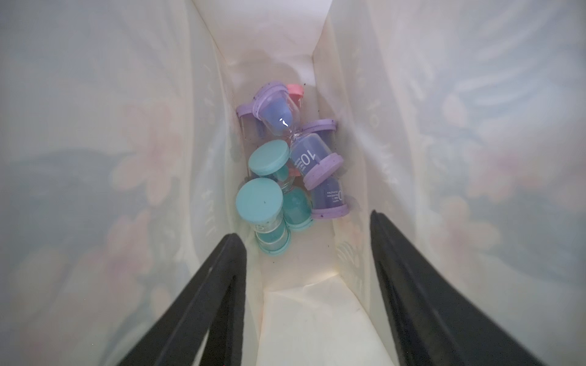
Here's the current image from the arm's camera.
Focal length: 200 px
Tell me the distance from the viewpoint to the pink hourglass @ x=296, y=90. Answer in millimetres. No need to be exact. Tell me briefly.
It's roughly 214 millimeters from the lens.

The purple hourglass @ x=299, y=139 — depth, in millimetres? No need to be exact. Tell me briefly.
I'd estimate 195 millimeters.

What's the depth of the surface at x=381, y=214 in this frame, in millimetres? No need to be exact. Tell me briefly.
Close to 91 millimeters.

